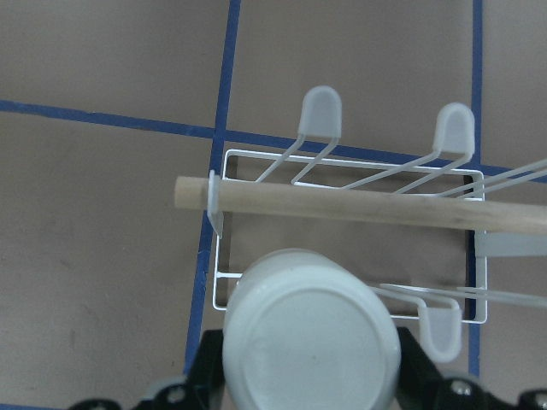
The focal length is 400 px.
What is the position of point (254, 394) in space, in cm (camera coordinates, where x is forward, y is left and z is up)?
(13.5, 0.7, -6.4)

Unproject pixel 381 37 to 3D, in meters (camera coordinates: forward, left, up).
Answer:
(0.376, -0.101, 0.159)

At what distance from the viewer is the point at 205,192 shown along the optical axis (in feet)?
0.533

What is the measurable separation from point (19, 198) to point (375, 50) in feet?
1.107

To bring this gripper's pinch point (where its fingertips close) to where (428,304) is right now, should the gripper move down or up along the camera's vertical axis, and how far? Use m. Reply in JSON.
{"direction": "down", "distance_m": 0.027}

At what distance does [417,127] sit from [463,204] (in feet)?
0.690

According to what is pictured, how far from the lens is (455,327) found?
183 millimetres

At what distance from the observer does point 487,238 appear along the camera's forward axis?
335mm

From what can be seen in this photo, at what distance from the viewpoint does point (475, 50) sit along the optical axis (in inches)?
15.09

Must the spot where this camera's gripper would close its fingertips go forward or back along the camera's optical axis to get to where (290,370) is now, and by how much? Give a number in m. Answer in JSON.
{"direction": "back", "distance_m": 0.023}

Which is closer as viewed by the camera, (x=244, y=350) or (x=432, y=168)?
(x=244, y=350)

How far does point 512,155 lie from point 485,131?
3.3 cm

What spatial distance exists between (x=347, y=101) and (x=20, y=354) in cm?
34.1

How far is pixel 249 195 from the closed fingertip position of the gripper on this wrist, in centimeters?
6.6

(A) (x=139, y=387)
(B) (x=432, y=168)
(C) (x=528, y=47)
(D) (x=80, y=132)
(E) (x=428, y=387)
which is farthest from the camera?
(C) (x=528, y=47)

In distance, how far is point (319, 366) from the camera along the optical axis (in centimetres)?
13.8

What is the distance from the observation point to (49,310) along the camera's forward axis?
0.312m

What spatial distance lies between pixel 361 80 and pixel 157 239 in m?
0.231

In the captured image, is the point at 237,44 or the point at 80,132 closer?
the point at 80,132

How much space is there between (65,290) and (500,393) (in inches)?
14.53

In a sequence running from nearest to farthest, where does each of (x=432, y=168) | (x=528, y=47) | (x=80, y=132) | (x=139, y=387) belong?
1. (x=139, y=387)
2. (x=80, y=132)
3. (x=432, y=168)
4. (x=528, y=47)

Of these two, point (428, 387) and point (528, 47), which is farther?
point (528, 47)

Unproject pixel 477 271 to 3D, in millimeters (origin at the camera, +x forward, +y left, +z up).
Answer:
(347, -177, -58)

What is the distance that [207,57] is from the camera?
0.357 metres

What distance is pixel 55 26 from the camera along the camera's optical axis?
0.348m

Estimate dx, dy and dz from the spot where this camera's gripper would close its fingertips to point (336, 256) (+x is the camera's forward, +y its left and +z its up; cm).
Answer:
(17.9, -4.0, 1.4)

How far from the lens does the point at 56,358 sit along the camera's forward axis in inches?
12.09
